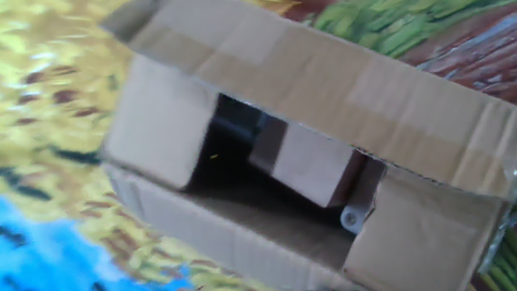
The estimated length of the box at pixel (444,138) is 20.8 centimetres.
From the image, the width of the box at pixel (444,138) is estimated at 13.1 centimetres.
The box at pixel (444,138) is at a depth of 21.5 centimetres.
